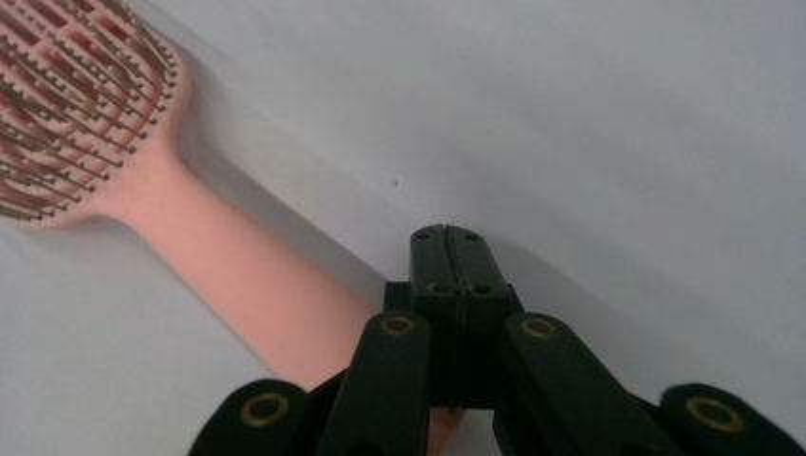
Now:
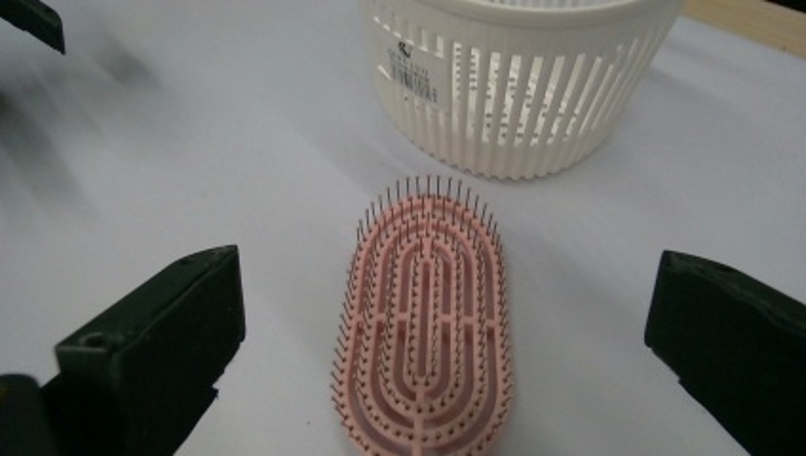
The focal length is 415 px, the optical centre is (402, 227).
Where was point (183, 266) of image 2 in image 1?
on the gripper
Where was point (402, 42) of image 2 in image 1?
out of view
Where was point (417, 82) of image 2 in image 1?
out of view
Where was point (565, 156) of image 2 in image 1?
out of view
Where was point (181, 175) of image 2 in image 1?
out of view
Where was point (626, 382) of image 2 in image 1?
[307, 166]
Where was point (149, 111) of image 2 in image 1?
out of view
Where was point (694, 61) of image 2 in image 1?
out of view
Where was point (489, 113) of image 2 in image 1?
out of view
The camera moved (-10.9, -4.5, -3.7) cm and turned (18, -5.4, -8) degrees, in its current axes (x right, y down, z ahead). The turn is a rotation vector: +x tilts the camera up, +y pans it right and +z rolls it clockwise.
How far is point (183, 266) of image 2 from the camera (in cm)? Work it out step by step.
Same point in image 1: it moves with the camera, so can't triangulate
Depth by eye ≈ 7.8 cm
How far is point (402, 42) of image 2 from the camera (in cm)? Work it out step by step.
Same point in image 1: out of view, so can't triangulate
Depth by eye ≈ 18.1 cm
